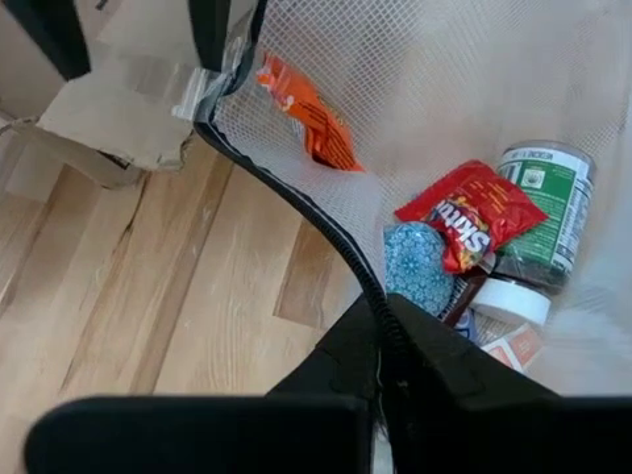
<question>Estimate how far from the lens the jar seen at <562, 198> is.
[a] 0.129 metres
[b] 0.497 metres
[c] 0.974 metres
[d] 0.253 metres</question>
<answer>d</answer>
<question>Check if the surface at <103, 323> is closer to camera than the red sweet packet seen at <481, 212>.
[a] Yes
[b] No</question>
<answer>b</answer>
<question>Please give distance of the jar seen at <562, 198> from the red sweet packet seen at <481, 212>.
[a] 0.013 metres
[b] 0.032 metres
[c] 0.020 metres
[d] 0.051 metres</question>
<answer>d</answer>
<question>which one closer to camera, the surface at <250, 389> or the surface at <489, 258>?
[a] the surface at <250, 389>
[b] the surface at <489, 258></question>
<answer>b</answer>
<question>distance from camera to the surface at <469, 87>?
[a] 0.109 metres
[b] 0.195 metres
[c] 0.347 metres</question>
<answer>c</answer>
